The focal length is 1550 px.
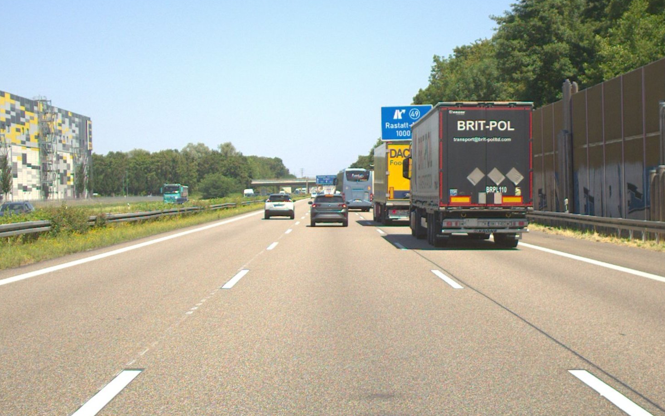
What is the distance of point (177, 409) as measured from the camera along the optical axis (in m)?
11.1

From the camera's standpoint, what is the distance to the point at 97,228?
49252 mm

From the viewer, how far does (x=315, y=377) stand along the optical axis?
13036 mm

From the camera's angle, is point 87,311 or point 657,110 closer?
point 87,311

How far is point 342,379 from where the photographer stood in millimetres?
12758

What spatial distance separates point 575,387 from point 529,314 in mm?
7396

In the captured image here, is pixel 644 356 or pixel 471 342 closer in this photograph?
pixel 644 356

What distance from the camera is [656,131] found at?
54583 mm

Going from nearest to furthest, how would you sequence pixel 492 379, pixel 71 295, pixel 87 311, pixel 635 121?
pixel 492 379 < pixel 87 311 < pixel 71 295 < pixel 635 121

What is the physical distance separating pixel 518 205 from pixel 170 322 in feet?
76.7

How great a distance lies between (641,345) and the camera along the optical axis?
1584 centimetres

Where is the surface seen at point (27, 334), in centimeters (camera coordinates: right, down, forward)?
(-330, 136, 1685)

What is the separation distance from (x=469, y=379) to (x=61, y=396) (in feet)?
11.0

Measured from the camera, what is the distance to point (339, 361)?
1417 cm

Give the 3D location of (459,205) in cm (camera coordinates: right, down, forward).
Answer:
(333, -8, 4082)

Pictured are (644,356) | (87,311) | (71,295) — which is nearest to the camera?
(644,356)

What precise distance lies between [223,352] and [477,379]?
324cm

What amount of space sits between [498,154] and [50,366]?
28011 millimetres

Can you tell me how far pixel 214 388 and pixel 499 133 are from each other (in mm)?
29203

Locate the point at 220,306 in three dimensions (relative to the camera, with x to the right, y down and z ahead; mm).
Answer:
(-1529, 1333, 21241)

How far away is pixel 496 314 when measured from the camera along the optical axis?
1969cm

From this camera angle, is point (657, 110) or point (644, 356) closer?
point (644, 356)

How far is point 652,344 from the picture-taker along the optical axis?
15.8 meters
